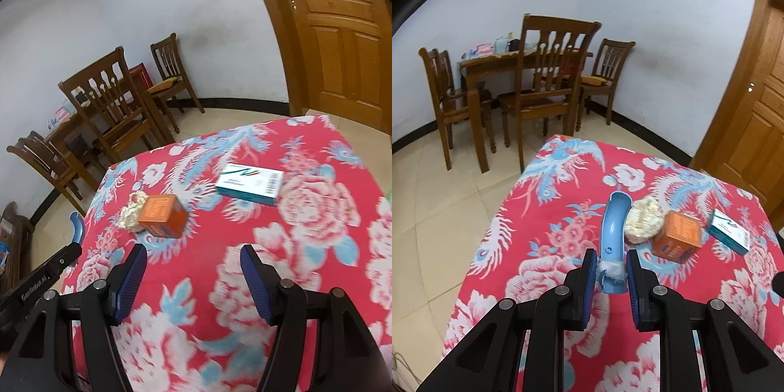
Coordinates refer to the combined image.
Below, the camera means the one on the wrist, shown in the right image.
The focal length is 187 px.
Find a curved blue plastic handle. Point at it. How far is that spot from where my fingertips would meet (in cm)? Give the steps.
Where the fingertips would meet: pixel (612, 254), depth ≈ 13.1 cm
Curved blue plastic handle: pixel (613, 229), depth ≈ 13.6 cm
Forward = object depth − fingertip depth = 13.6 − 13.1 = 0.5 cm
Right of the fingertips ≈ 0.0 cm
Down from the fingertips ≈ -1.8 cm
Distance = √(forward² + right² + down²) = √(0.5² + 0.0² + (-1.8)²) = 1.9 cm
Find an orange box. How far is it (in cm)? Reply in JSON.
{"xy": [679, 237], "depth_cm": 20.3}
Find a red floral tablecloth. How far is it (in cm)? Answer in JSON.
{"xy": [545, 271], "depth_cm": 18.5}
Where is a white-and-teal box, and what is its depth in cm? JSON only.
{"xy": [729, 232], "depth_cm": 26.5}
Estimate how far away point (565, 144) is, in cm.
36.0
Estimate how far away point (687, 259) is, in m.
0.220
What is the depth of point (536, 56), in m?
0.609
